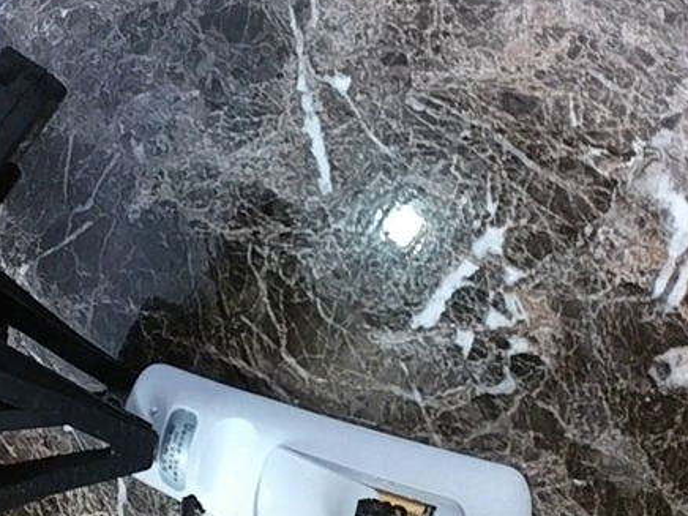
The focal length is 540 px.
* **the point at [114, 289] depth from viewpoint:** 21.7 cm
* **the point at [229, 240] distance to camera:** 19.5 cm
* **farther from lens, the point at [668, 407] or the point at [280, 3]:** the point at [280, 3]
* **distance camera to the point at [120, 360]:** 20.8 cm
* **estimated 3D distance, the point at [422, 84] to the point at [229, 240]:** 8.8 cm
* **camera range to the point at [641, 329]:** 13.3 cm
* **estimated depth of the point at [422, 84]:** 17.4 cm
